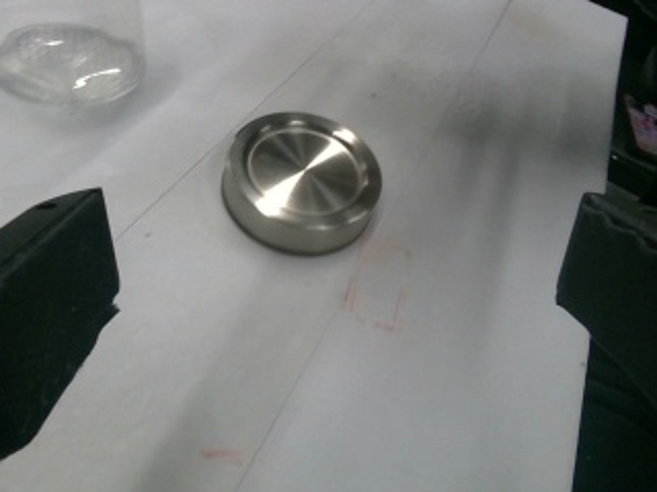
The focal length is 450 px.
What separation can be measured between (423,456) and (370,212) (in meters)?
0.101

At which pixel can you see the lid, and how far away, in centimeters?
[300, 181], 19.7 centimeters

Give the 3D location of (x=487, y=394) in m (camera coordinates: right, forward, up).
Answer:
(0.064, 0.182, -0.060)

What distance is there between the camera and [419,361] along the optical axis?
182mm

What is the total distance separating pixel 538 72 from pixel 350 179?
0.232 meters

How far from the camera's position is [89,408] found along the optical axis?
141 mm

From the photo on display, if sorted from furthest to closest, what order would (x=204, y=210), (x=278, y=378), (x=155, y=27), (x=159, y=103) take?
(x=155, y=27), (x=159, y=103), (x=204, y=210), (x=278, y=378)

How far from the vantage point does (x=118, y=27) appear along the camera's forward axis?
0.830ft

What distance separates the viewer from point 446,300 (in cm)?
20.3

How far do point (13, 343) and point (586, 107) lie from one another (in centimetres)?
38.0

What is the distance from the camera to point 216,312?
0.563 feet

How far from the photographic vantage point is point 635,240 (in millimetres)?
73

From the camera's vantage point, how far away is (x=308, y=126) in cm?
21.7

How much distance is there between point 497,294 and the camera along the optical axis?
0.699ft

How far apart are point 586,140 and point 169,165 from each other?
0.274 metres

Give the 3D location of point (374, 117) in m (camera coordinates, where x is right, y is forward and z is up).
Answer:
(0.027, 0.264, 0.076)

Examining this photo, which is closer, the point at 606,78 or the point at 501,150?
the point at 501,150

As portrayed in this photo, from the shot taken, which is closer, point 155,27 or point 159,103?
point 159,103
